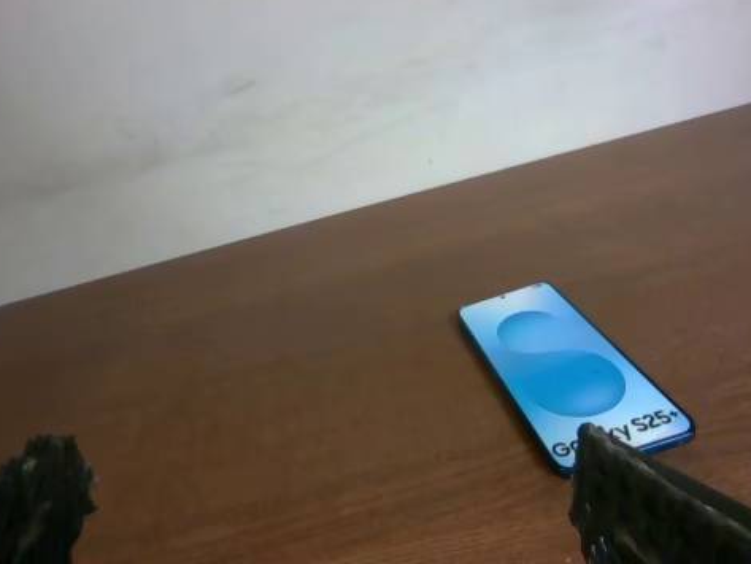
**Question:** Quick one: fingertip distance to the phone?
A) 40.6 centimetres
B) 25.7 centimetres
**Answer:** B

